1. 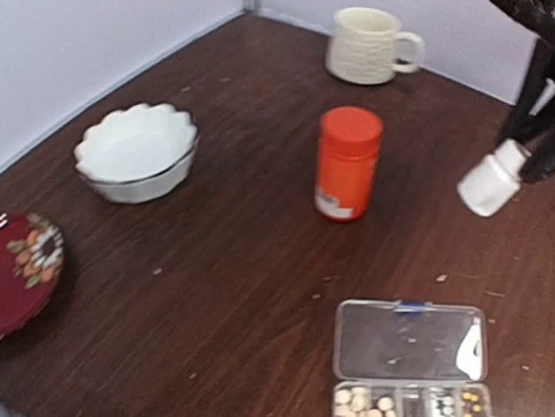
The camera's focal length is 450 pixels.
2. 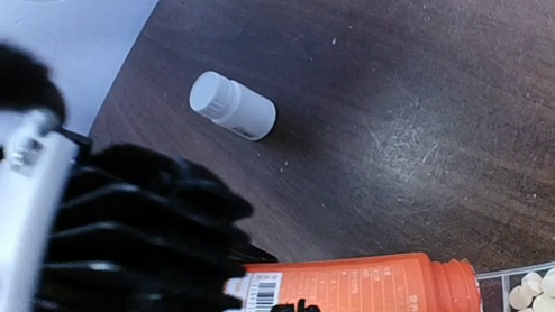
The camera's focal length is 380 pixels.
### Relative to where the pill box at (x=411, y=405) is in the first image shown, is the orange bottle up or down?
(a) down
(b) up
(b)

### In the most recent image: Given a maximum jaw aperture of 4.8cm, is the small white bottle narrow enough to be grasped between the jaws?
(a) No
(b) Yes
(b)

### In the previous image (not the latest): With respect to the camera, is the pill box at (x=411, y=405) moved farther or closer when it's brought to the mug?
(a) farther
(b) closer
(a)

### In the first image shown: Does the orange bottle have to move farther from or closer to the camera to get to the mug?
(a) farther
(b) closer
(a)

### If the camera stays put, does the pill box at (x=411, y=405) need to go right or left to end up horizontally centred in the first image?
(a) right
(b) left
(b)

